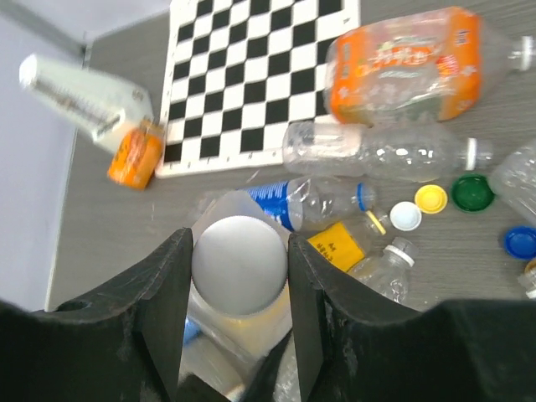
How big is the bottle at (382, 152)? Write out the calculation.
Physical span ≈ 20.8 cm
Edge pixels: (282, 152), (492, 152)
Apparent span = 492 - 282 = 210 px
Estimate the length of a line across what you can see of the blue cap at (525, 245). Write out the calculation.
Physical span ≈ 3.1 cm
Edge pixels: (525, 226), (525, 260)
Apparent span = 260 - 226 = 34 px
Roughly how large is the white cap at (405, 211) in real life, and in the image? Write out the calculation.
Physical span ≈ 3.1 cm
Edge pixels: (405, 201), (405, 230)
Apparent span = 230 - 201 = 29 px
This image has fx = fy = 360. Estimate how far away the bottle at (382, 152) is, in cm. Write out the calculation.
Distance = focal length * physical span / apparent span = 360 * 20.8 / 210 = 35.7 cm
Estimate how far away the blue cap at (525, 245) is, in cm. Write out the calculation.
Distance = focal length * physical span / apparent span = 360 * 3.1 / 34 = 32.8 cm
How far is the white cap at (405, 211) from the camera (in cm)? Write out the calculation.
Distance = focal length * physical span / apparent span = 360 * 3.1 / 29 = 38.5 cm
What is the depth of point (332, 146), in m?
0.403
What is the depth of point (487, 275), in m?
0.348
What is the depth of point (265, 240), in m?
0.141
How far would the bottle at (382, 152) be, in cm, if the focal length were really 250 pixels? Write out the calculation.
Distance = focal length * physical span / apparent span = 250 * 20.8 / 210 = 24.8 cm
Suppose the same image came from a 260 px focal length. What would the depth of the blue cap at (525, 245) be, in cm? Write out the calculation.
Distance = focal length * physical span / apparent span = 260 * 3.1 / 34 = 23.7 cm
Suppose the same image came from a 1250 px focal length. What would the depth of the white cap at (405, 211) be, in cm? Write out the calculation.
Distance = focal length * physical span / apparent span = 1250 * 3.1 / 29 = 133.6 cm
